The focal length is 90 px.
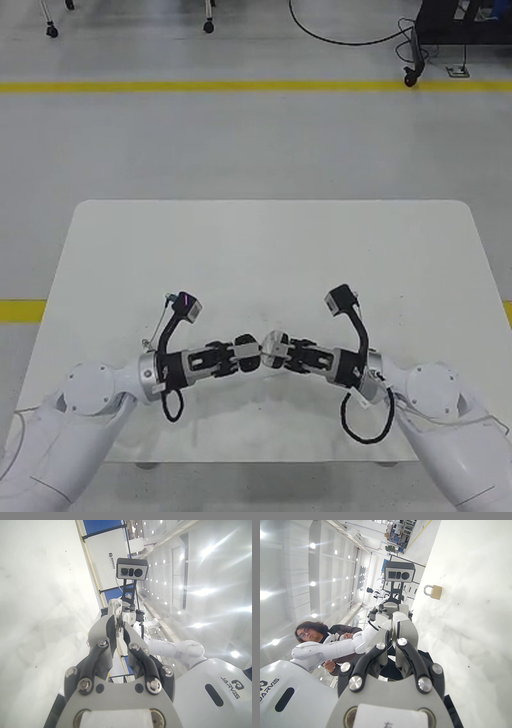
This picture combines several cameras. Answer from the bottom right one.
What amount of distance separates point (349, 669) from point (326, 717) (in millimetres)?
379

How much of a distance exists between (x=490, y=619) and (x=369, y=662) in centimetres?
21.2

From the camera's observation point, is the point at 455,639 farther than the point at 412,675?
Yes

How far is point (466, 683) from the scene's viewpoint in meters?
0.177

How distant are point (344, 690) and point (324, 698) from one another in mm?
389

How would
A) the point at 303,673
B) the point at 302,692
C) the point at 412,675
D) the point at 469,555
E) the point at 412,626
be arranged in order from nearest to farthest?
1. the point at 412,675
2. the point at 412,626
3. the point at 469,555
4. the point at 302,692
5. the point at 303,673

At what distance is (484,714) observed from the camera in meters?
0.131

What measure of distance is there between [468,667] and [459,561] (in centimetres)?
28.0

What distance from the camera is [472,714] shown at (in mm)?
148

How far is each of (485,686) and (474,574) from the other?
0.227 metres

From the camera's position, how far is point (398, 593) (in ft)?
0.827

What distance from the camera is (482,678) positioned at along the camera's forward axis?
0.492 feet

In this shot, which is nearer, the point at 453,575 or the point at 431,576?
the point at 453,575

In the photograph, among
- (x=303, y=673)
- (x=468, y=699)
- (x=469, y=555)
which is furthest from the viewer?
(x=303, y=673)

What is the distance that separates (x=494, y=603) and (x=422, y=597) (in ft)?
1.093

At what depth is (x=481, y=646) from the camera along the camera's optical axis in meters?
0.164

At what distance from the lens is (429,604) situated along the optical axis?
0.385 metres

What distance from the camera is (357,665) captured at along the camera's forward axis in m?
0.073

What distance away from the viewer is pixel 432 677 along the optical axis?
0.065 metres

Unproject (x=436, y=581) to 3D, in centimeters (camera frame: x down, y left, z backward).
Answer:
(-14.7, -19.1, -36.6)

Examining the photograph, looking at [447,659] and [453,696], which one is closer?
[453,696]

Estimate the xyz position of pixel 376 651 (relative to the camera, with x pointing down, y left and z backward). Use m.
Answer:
(0.028, 0.009, -0.083)

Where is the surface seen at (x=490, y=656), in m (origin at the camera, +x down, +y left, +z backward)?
(0.061, -0.169, -0.146)
